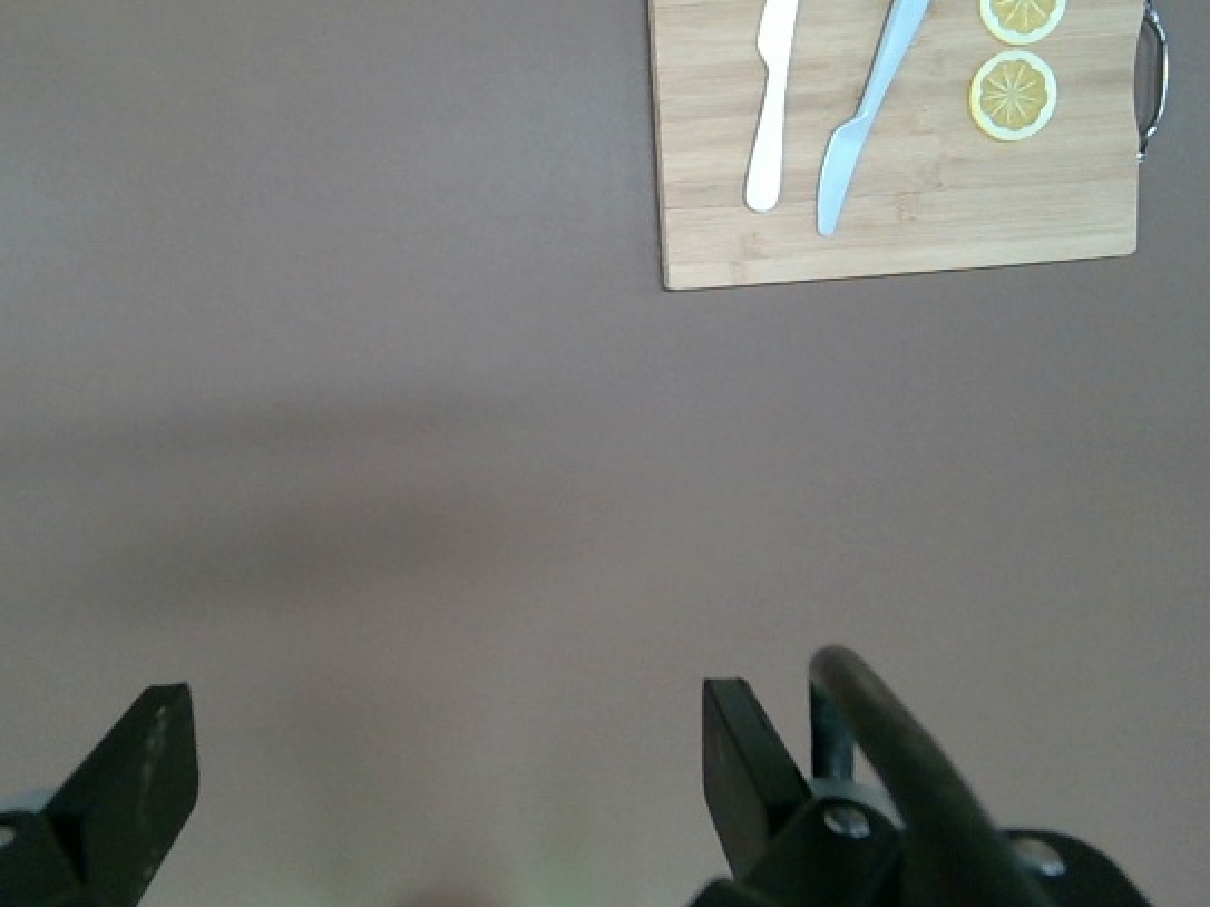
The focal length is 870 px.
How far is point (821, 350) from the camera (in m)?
0.611
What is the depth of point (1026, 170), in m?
0.583
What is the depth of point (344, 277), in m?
0.600
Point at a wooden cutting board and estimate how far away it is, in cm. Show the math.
Location: (723, 221)
Opposite edges: (653, 109), (1167, 71)
Size in pixels = √((1167 − 653)² + (109 − 71)²) = 515 px
True size ≈ 35.5 cm
Distance = focal length × true size / size in pixels = 870 × 35.5 / 515 = 60.0 cm
